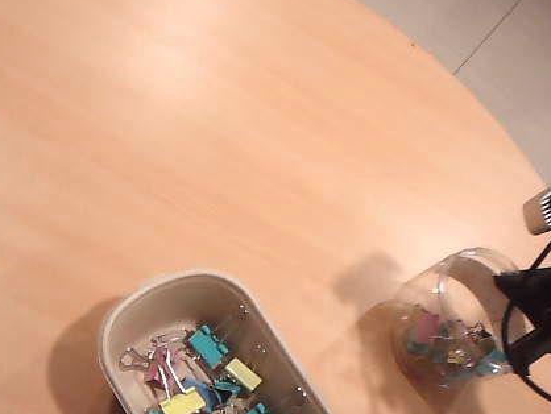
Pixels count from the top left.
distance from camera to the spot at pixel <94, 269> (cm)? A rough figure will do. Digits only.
43
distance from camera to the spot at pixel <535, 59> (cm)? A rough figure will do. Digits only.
254
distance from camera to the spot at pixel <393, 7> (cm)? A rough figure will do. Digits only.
233
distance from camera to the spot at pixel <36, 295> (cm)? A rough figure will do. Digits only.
40
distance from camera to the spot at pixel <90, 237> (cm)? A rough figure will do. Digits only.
44
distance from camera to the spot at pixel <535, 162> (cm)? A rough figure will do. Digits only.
210
